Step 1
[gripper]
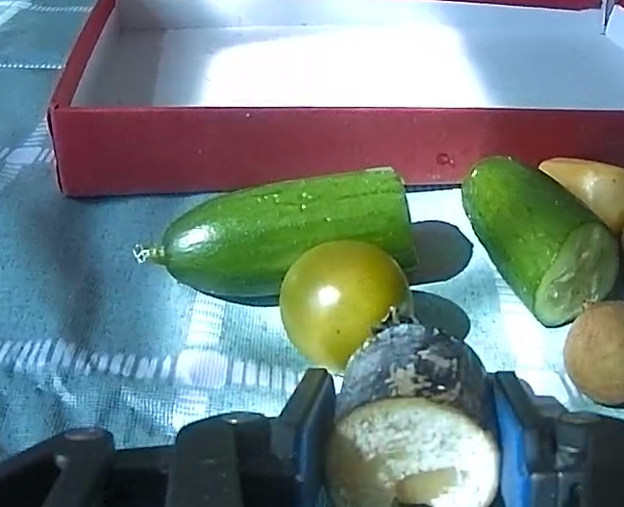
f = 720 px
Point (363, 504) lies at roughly 4.7 inches from the camera.
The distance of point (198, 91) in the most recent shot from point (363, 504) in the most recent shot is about 9.4 inches.
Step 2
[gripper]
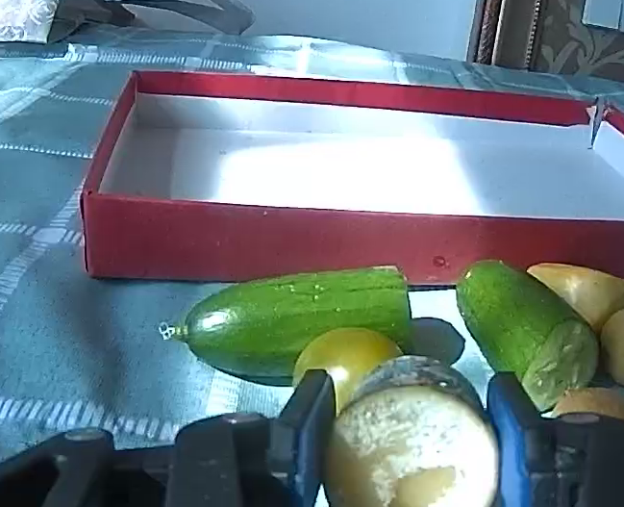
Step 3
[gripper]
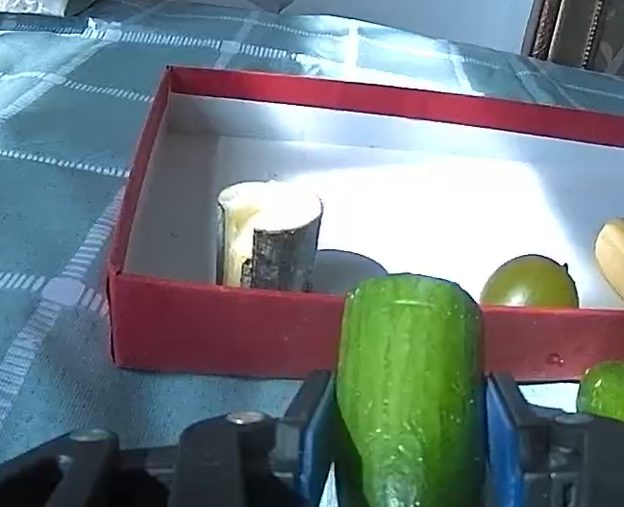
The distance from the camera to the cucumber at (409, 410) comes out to 5.0 inches.
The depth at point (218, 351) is 8.1 inches.
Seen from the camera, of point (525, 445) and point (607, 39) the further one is point (607, 39).
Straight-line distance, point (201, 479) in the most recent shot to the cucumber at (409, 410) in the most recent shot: 2.0 inches.
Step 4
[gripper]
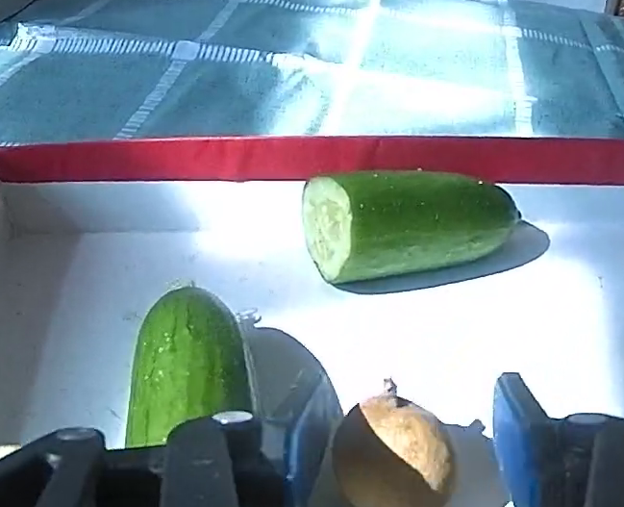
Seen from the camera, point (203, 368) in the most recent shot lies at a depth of 6.3 inches.
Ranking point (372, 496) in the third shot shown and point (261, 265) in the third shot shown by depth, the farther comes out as point (261, 265) in the third shot shown.
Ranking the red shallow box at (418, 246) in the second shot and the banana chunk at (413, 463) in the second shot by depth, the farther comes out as the red shallow box.
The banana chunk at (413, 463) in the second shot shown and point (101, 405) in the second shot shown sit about 4.6 inches from each other.
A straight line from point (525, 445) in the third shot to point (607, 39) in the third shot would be 28.5 inches long.
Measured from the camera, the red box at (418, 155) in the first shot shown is 9.8 inches away.
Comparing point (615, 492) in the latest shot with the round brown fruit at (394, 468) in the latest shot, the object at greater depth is the round brown fruit at (394, 468) in the latest shot.
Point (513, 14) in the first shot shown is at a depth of 16.2 inches.
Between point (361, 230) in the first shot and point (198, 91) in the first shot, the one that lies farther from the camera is point (198, 91) in the first shot.
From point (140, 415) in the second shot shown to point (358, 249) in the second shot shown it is 4.2 inches.
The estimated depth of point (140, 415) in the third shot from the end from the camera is 8.0 inches.
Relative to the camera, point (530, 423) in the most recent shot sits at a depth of 4.1 inches.
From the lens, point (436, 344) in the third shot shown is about 5.3 inches away.
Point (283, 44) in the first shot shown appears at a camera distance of 14.5 inches.
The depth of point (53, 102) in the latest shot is 13.0 inches.
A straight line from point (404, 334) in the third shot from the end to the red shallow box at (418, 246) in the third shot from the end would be 2.2 inches long.
